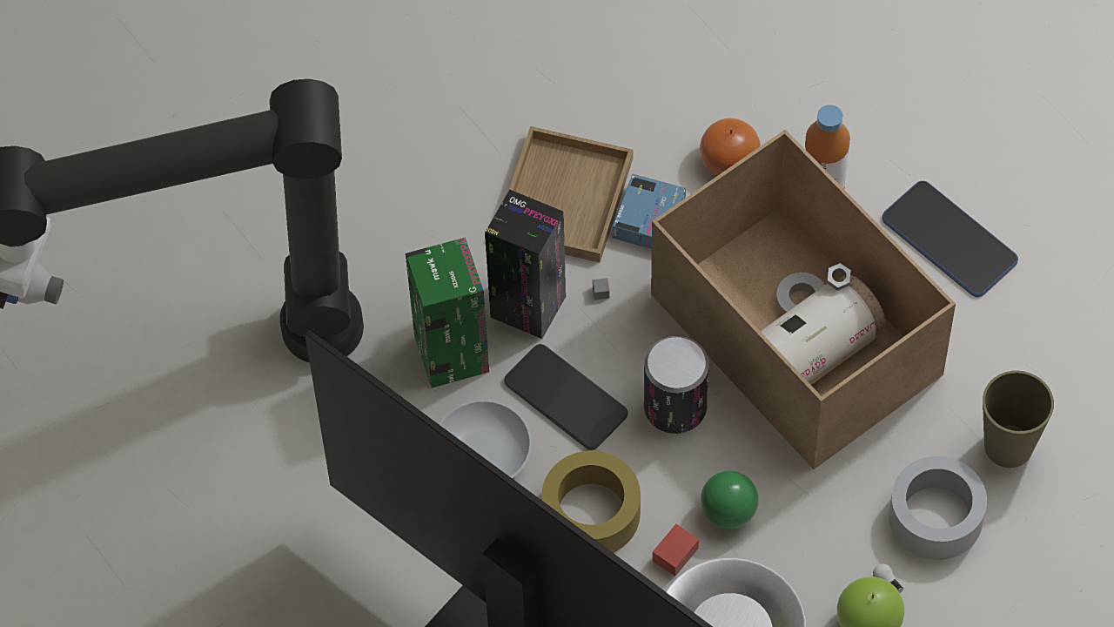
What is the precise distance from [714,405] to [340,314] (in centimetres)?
45.0

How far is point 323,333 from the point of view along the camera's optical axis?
156.43 inches

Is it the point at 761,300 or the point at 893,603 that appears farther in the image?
the point at 761,300

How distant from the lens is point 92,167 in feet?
12.00

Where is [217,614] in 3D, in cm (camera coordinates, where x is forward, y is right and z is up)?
(386.9, -38.6, -34.2)

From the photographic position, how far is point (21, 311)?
4068mm

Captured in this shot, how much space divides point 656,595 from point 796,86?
39.26 inches

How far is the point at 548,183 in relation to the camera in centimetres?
414.0

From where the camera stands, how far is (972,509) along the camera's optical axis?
386.5cm

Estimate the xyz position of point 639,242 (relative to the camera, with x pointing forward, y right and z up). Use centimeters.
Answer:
(409.1, 9.9, 8.5)

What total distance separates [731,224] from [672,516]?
376mm

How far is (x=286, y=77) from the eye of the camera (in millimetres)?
4226

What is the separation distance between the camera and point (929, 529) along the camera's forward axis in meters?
3.85

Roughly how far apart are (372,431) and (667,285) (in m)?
0.52

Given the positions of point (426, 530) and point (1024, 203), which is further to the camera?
point (1024, 203)

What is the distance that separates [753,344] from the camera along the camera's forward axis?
3874mm
